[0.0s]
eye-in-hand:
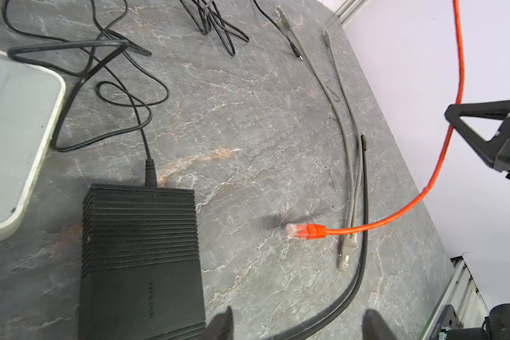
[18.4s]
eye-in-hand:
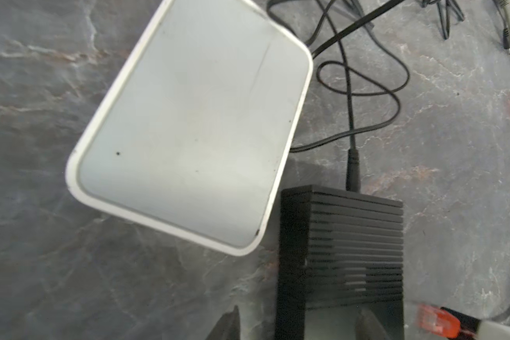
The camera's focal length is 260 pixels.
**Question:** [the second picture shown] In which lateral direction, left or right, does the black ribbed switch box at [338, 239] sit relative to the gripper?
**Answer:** Pretty sure it's right.

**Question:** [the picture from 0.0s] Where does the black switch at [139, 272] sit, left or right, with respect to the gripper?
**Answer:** That's left.

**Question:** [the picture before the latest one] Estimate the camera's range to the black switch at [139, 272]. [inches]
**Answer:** It's 6.4 inches away.

